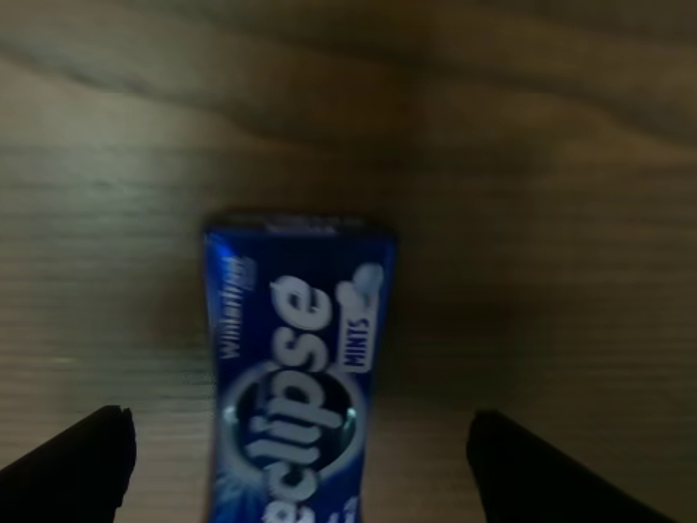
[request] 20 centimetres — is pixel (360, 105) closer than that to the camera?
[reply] yes
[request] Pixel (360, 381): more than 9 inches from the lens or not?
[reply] no
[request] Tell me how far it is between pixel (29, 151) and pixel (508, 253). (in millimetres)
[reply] 117 millimetres
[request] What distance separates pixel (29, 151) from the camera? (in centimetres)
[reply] 10.1 centimetres
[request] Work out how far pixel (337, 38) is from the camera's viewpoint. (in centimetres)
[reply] 10.6 centimetres
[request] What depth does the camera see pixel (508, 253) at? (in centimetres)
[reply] 12.4 centimetres
